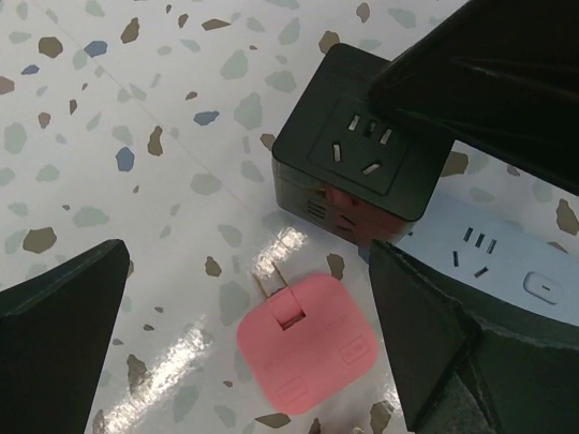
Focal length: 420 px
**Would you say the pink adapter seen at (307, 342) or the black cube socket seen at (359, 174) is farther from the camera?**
The pink adapter lies farther out.

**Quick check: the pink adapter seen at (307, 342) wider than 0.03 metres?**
Yes

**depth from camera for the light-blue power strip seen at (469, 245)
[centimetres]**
21 centimetres.

